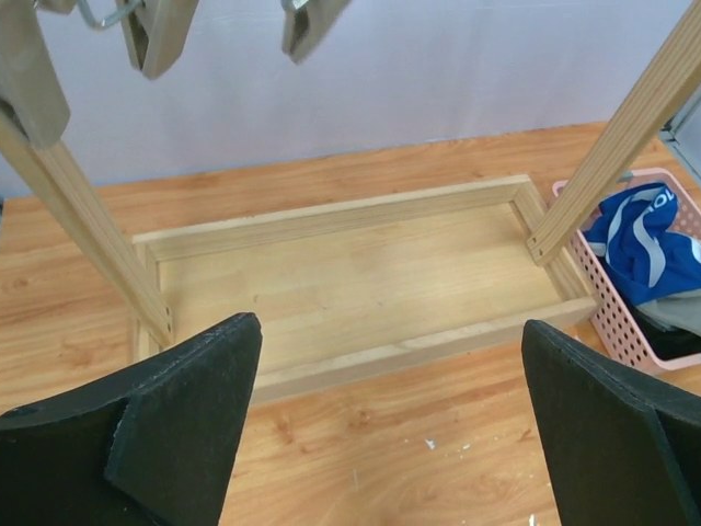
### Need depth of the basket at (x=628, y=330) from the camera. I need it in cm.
around 55.3 cm

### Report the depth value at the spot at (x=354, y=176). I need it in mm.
around 763 mm

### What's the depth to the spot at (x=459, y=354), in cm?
around 59.6 cm

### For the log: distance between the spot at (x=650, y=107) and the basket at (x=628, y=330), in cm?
around 26.9 cm

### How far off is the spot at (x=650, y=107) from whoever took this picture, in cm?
around 42.8 cm

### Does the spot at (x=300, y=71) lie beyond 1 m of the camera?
nope

